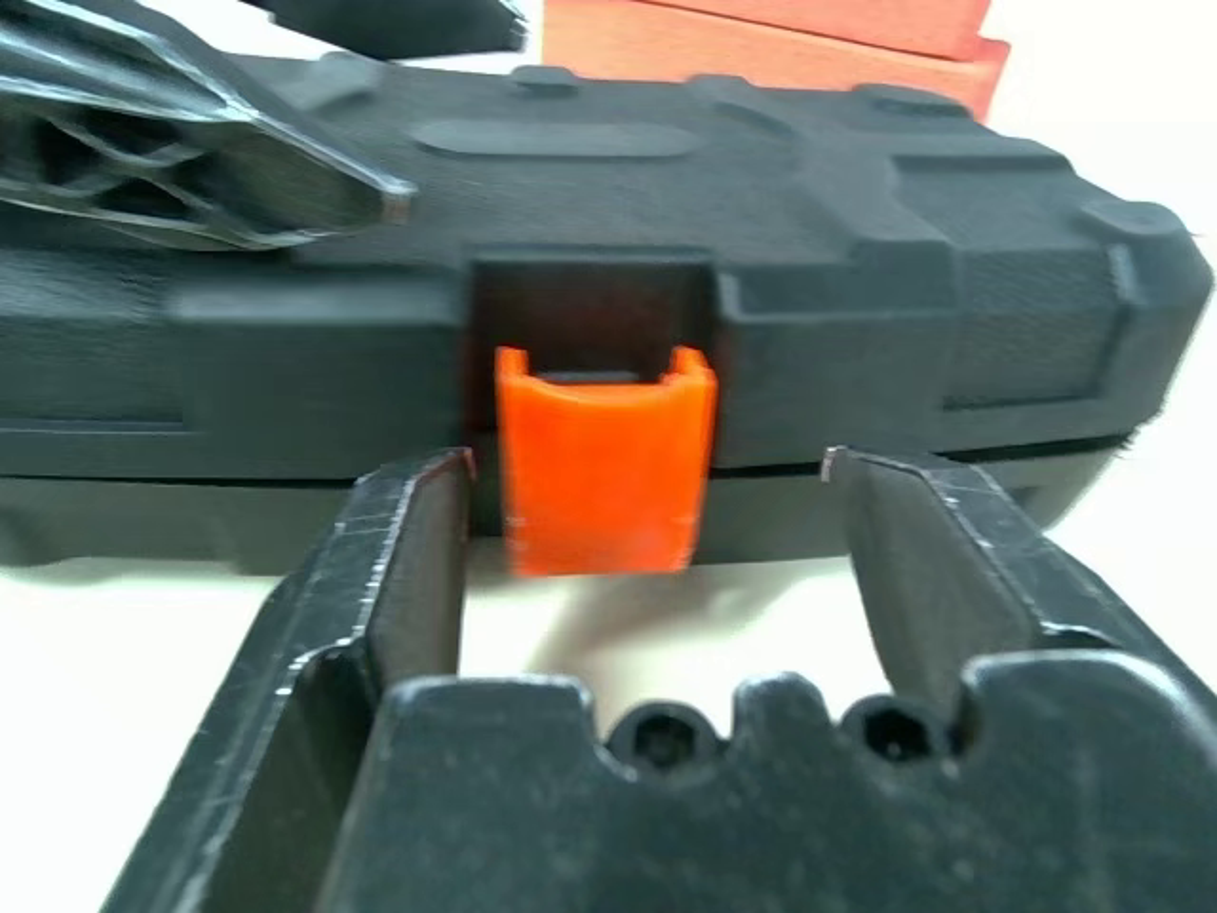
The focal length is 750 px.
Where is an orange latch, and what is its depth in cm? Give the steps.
Pixel: (605, 461)
Edges: (502, 462), (708, 462)
Apparent span = 708 - 502 = 206 px
Actual span: about 3.0 cm
Distance from the camera = focal length * actual span / apparent span = 750 * 3.0 / 206 = 10.9 cm
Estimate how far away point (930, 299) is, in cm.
11.3
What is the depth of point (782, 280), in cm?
10.9
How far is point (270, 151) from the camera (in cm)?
8.3
